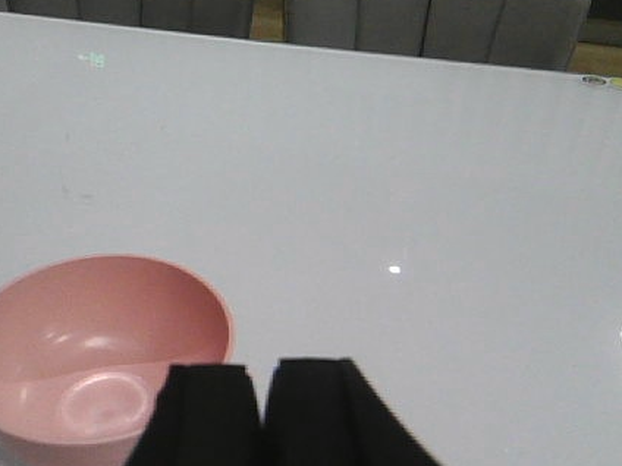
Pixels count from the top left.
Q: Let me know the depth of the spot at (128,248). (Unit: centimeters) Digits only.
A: 50.5
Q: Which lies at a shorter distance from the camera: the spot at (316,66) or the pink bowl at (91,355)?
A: pink bowl at (91,355)
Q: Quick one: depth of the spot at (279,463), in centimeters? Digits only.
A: 9.2
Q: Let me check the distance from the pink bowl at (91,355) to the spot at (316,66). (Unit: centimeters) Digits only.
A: 52.1
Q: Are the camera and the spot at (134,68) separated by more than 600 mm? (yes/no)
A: yes
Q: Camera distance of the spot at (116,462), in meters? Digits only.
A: 0.315
